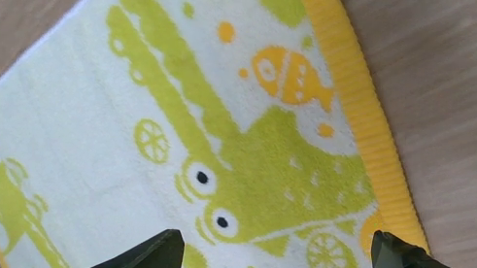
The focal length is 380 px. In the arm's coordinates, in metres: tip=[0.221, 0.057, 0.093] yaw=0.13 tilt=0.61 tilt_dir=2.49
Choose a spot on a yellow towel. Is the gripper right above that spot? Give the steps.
Yellow towel: pixel (199, 100)
Spot straight below the gripper: (341, 167)
Offset right in the image ≈ -0.094 m
Offset up in the image ≈ 0.028 m
Image right, in the arm's axes = (cos(yaw), sin(yaw)) = (cos(0.13), sin(0.13)) = (0.992, 0.130)
Image up, in the arm's axes = (-sin(yaw), cos(yaw)) = (-0.130, 0.992)
Move = offset right * image right + offset up * image up = -0.094 * (0.992, 0.130) + 0.028 * (-0.130, 0.992) = (-0.097, 0.016) m
New position = tip + move = (0.221, 0.057) + (-0.097, 0.016) = (0.124, 0.073) m
Distance to move = sqrt((-0.097)^2 + 0.016^2) = 0.098 m
Lined up (within 0.02 m)? 0.098 >= 0.02, so no
